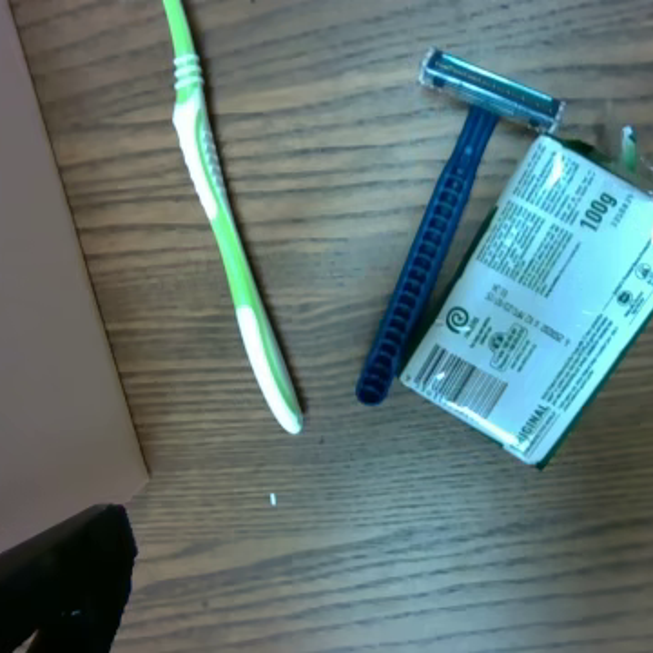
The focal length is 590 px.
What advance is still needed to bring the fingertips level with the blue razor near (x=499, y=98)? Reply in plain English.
For the fingertips to be even with the blue razor near (x=499, y=98), the arm must advance 11.2 cm.
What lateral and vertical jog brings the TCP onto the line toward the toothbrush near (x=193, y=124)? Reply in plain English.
The lateral and vertical move bringing the gripper in line with the toothbrush near (x=193, y=124) is 6.8 cm left and 5.1 cm up.
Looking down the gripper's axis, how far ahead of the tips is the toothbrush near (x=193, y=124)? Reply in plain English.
The axial distance from the jaws to the toothbrush near (x=193, y=124) is 12.7 cm.
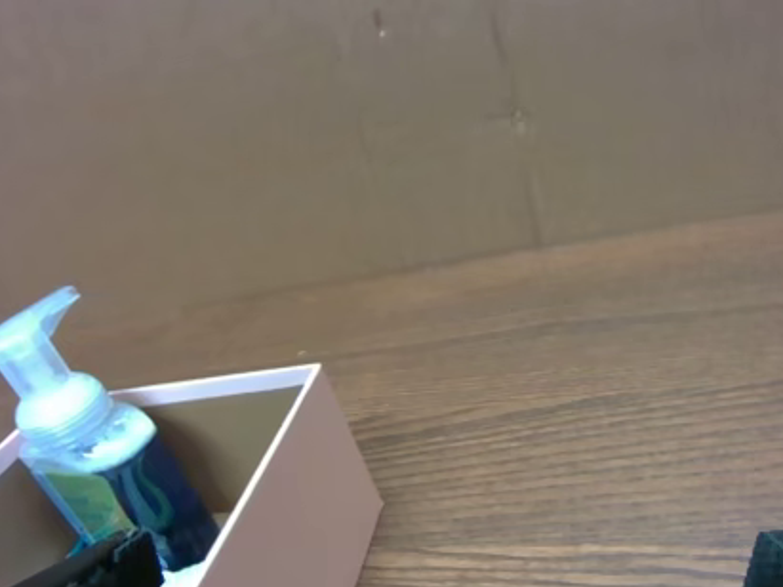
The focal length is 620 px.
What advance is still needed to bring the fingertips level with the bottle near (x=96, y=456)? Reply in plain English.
For the fingertips to be even with the bottle near (x=96, y=456), the arm must advance 18.2 cm.
